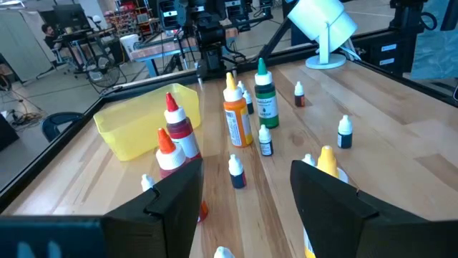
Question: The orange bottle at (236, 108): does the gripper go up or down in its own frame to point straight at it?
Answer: Down

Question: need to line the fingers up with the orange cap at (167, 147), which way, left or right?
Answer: Left

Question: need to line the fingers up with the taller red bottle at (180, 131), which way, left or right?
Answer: Left

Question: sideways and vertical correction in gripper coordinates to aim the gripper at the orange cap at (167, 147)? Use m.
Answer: 0.073 m left, then 0.038 m down

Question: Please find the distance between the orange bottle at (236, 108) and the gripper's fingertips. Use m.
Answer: Around 0.244 m

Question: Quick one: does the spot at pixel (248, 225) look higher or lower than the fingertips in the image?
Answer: Lower

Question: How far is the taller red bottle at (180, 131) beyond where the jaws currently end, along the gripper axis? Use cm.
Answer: Around 19.2 cm

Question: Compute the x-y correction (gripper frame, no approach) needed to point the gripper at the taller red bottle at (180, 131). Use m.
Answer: 0.077 m left, then 0.049 m down

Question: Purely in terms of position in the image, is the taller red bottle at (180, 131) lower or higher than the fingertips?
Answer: Higher

